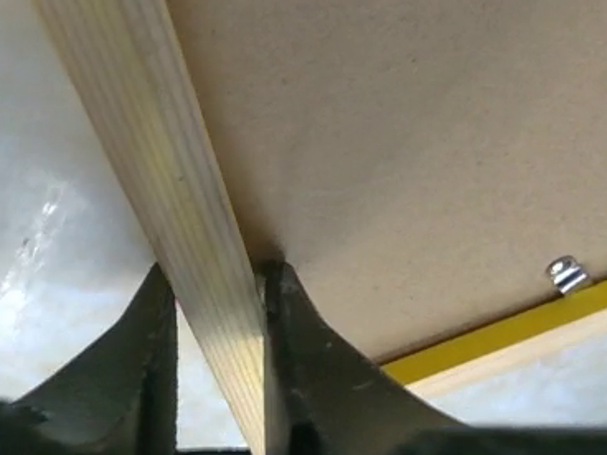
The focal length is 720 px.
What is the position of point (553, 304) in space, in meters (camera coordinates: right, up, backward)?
(0.074, -0.023, -0.225)

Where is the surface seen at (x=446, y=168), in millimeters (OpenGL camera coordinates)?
(30, 13, -158)

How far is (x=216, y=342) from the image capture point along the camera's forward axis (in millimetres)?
166

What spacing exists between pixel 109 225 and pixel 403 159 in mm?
61

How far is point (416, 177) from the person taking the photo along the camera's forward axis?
15.7 centimetres

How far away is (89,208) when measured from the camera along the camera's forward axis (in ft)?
0.425

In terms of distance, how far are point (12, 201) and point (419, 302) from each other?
0.115m

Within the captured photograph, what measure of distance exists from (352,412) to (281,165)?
2.80 inches

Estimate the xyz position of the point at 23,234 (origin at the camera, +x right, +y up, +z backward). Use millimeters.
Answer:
(-53, -1, -129)

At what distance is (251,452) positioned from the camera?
0.236 meters

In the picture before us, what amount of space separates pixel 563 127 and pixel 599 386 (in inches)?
6.91

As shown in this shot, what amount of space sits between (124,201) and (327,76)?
44 mm

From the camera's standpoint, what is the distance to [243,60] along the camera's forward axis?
0.385 ft

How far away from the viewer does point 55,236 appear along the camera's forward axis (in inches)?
5.19

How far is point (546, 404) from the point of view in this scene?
11.74 inches

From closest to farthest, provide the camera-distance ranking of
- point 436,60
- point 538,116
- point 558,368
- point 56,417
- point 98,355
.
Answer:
point 56,417, point 98,355, point 436,60, point 538,116, point 558,368

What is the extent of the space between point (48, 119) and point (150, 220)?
2.8 cm

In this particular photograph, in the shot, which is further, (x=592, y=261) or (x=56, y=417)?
(x=592, y=261)

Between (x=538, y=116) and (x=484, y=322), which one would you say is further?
(x=484, y=322)

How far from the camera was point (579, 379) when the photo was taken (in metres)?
0.288

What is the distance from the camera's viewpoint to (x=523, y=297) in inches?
8.52

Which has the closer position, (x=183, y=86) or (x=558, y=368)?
(x=183, y=86)

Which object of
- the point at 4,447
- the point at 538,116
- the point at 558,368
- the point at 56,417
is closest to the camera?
the point at 4,447
